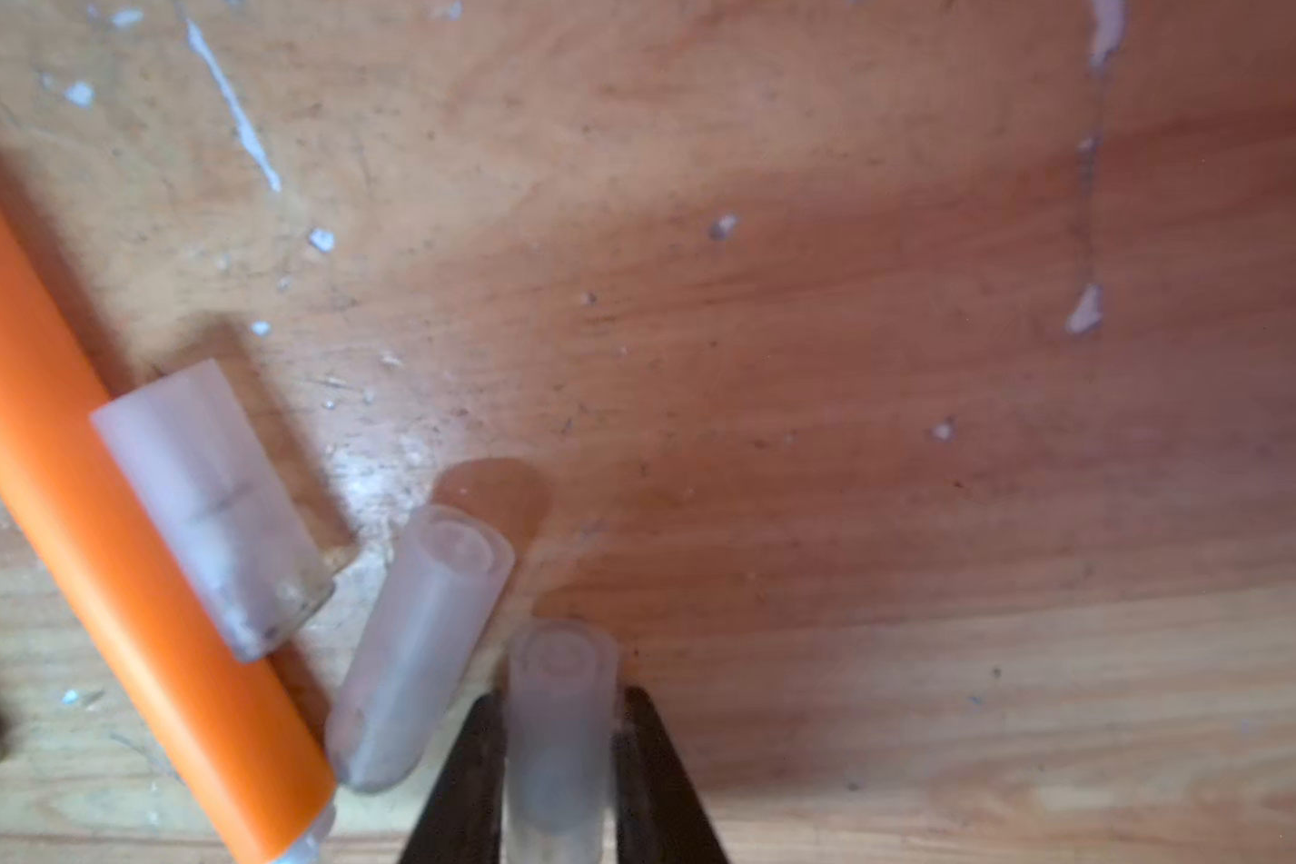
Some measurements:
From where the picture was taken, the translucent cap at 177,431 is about 7.8 cm away.
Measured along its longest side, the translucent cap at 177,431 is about 3.6 cm.
